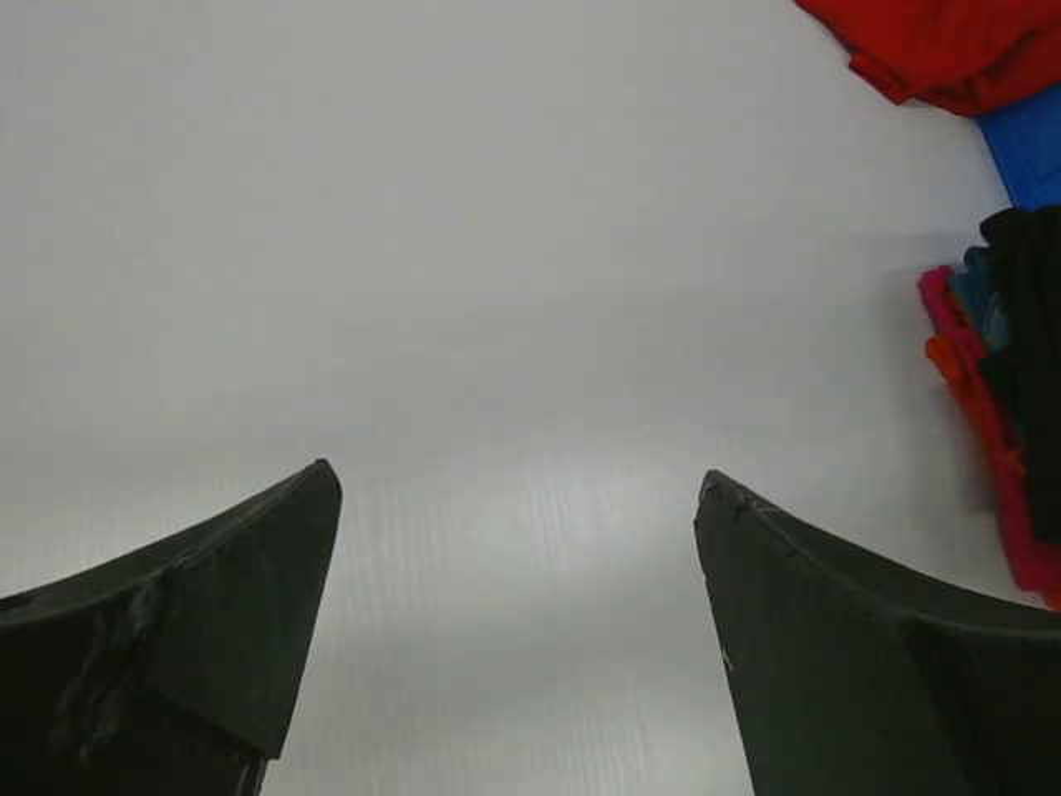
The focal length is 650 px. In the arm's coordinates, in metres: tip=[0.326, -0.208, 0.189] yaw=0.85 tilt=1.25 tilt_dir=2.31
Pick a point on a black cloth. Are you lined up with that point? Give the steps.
Black cloth: at (1022, 239)
Going straight down, the gripper lands at: (413, 569)
Gap right in the picture ≈ 0.332 m
Gap up in the picture ≈ 0.188 m
Picture right, in the arm's axes = (cos(yaw), sin(yaw)) = (cos(0.85), sin(0.85)) = (0.660, 0.751)
Picture up, in the arm's axes = (-sin(yaw), cos(yaw)) = (-0.751, 0.660)
Move = gap right · picture right + gap up · picture up = 0.332 · (0.660, 0.751) + 0.188 · (-0.751, 0.660) = (0.078, 0.373) m
Goal = tip + move = (0.326, -0.208) + (0.078, 0.373) = (0.404, 0.165) m
Length of the move = √(0.078² + 0.373²) = 0.381 m
Lined up (within 0.02 m)? 0.381 ≥ 0.02, so no
